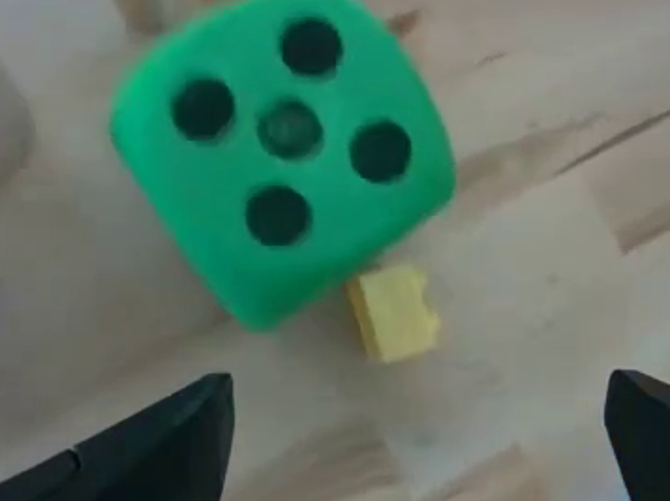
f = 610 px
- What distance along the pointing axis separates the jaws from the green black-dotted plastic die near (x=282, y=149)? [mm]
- The green black-dotted plastic die near (x=282, y=149) is 65 millimetres ahead.
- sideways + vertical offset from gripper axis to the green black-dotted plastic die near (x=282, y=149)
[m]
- To line the gripper up with the green black-dotted plastic die near (x=282, y=149) in its own frame, it should move 0.033 metres to the left and 0.035 metres up.
